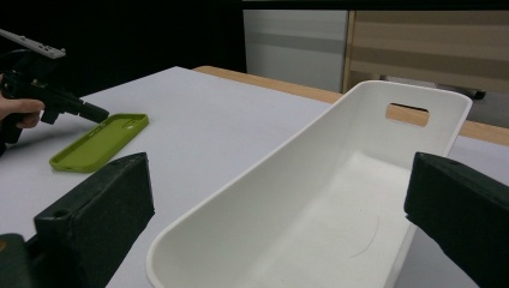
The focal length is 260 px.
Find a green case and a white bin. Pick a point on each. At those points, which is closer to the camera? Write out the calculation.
Green case: pixel (89, 153), depth ≈ 38.2 cm
White bin: pixel (303, 226), depth ≈ 23.9 cm
Comparison: 23.9 < 38.2
Closer: white bin
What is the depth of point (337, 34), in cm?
140.3
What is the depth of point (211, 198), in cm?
14.8
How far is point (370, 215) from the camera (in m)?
0.245
